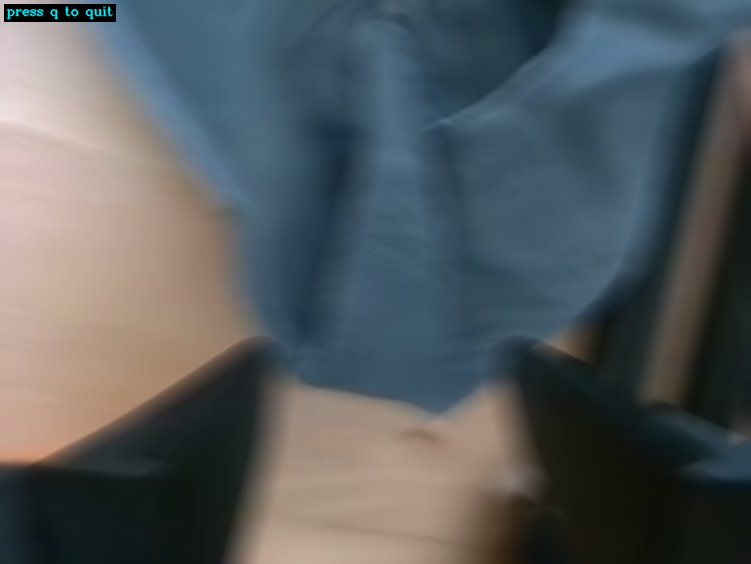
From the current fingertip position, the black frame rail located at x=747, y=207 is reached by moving 164 mm right, 7 mm up and 125 mm forward.
